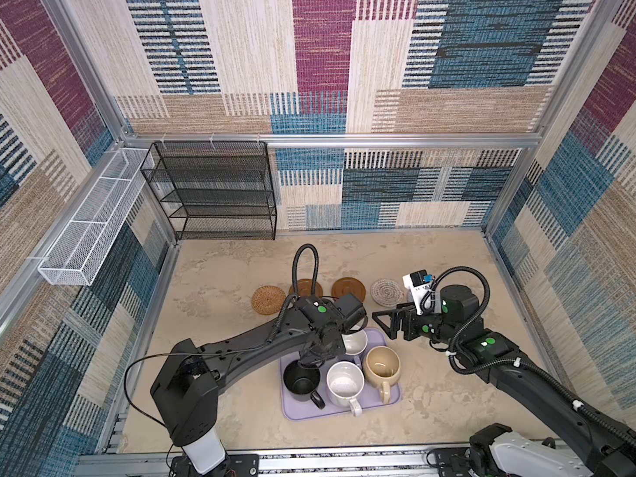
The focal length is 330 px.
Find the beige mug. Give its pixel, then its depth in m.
(381, 364), 0.893 m
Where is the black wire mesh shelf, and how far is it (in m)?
(204, 188), 1.111 m
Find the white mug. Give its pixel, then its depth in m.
(345, 380), 0.866 m
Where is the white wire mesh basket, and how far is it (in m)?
(83, 243), 0.738 m
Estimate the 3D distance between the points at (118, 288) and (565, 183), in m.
1.255
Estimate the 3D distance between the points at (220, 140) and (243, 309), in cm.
49.9
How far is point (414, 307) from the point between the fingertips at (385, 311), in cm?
10.2
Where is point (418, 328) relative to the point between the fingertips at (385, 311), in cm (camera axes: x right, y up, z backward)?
5.2, -2.3, 9.6
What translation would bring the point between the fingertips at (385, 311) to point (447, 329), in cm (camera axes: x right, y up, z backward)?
9.5, -1.5, 14.1
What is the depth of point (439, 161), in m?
1.055
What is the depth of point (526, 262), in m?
1.057
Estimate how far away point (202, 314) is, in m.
1.015
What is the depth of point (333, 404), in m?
0.820
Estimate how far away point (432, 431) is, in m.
0.801
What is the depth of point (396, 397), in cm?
84.9
